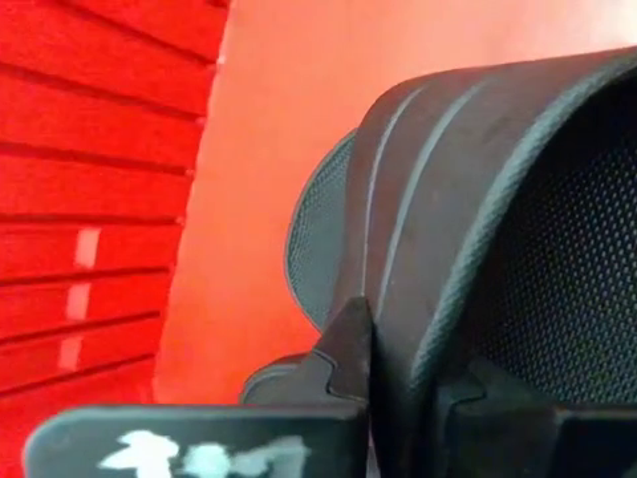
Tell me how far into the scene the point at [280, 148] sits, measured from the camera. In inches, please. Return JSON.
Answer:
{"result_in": 9.0}
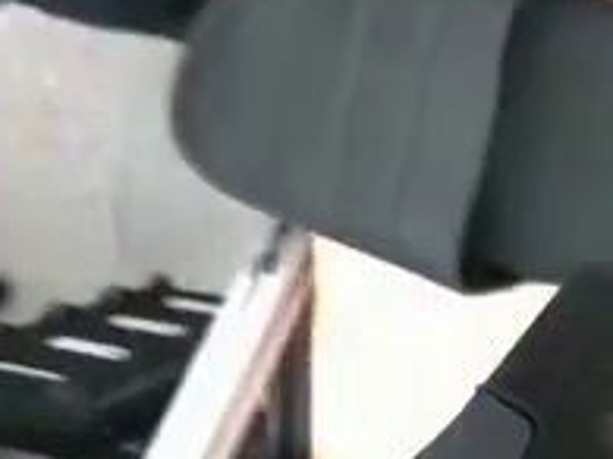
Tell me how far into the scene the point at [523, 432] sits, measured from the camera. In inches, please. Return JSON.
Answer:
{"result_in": 2.6}
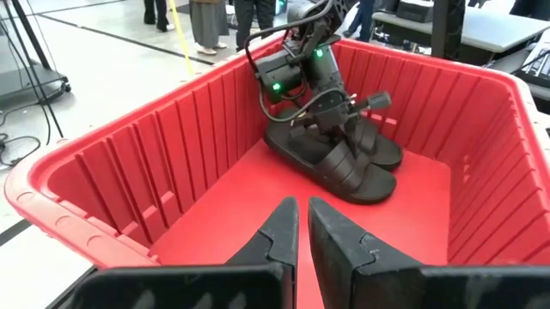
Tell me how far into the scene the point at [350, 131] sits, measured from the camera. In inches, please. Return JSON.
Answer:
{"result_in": 19.4}
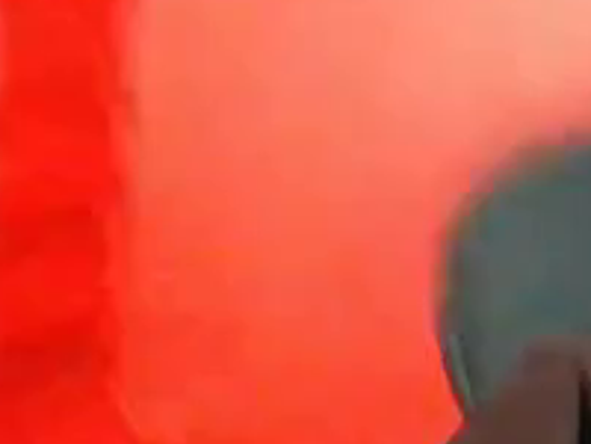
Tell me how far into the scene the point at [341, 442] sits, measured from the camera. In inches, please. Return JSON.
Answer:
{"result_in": 9.9}
